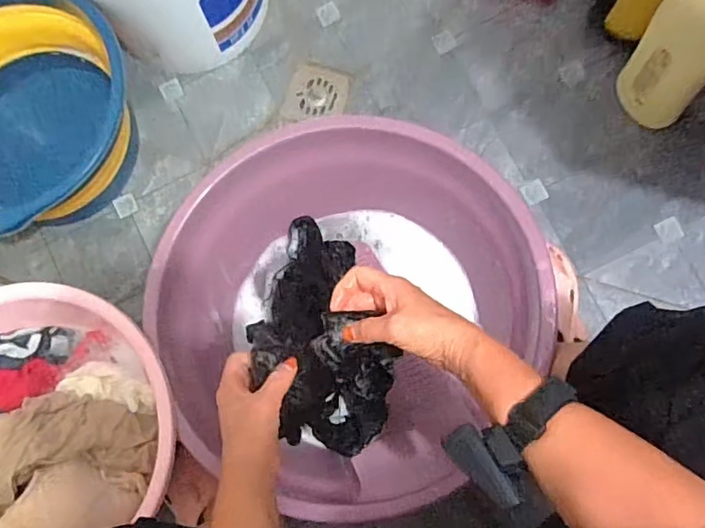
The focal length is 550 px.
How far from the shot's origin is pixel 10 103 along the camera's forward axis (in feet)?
3.024

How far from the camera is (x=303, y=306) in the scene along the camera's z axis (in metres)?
0.707

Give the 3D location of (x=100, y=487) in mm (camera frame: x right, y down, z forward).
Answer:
(-288, 259, 596)

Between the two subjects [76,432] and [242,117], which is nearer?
[76,432]

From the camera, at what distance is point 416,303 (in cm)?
46.8

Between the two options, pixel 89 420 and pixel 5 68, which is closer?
pixel 89 420

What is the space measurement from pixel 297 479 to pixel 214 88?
647mm

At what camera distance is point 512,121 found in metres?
0.889

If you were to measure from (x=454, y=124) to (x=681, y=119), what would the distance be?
1.088ft

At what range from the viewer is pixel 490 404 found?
41.9 centimetres

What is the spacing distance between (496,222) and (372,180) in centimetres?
19.0

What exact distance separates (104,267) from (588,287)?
0.739 metres

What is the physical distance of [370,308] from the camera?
0.507 meters

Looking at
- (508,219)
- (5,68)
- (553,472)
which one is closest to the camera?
(553,472)

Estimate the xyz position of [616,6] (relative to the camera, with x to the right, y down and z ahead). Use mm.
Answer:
(396, -376, 881)

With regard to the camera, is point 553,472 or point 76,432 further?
point 76,432

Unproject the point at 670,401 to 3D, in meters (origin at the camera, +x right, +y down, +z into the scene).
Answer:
(0.228, 0.101, 0.383)

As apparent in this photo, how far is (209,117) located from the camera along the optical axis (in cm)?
93.9

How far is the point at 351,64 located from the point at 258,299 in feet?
1.381

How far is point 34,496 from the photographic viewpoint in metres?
0.564

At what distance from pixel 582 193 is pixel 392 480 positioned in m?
0.524

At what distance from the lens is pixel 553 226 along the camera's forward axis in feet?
2.760

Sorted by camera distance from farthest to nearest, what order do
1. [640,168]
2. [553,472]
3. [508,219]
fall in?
[640,168]
[508,219]
[553,472]
